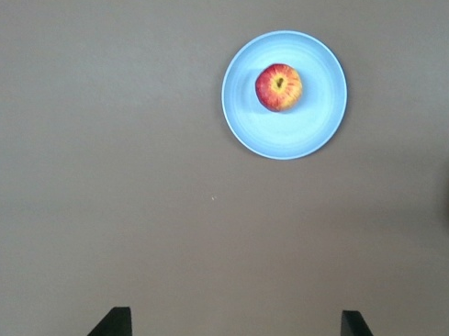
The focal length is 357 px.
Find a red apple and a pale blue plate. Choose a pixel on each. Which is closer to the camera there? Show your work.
Red apple: pixel (278, 88), depth: about 52.6 cm
Pale blue plate: pixel (305, 135), depth: about 59.2 cm
Compare the depths: 52.6 < 59.2
Closer to the camera: red apple
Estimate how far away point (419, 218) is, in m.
0.62
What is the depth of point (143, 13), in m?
0.57
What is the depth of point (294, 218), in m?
0.64
